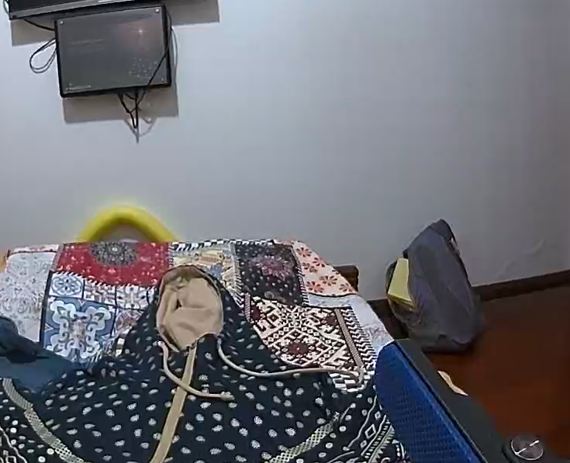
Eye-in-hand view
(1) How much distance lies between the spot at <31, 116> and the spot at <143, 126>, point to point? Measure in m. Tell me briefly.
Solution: 0.41 meters or so.
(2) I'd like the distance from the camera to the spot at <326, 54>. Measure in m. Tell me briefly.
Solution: Roughly 1.59 meters.
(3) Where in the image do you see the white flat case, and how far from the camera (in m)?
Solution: I can't see the white flat case here.
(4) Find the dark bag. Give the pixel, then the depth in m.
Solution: <437, 291>, 1.67 meters
